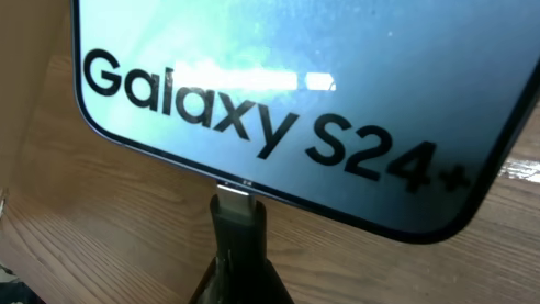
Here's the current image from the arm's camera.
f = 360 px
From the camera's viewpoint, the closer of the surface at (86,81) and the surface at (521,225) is the surface at (86,81).
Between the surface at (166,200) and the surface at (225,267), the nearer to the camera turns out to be the surface at (225,267).
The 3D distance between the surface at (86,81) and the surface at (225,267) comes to 5 cm.
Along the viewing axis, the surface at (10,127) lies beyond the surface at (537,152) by 37 cm.
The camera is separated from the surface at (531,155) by 32 cm.
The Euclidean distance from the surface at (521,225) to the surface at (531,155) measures 6 cm.
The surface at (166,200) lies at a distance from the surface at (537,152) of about 43 cm.
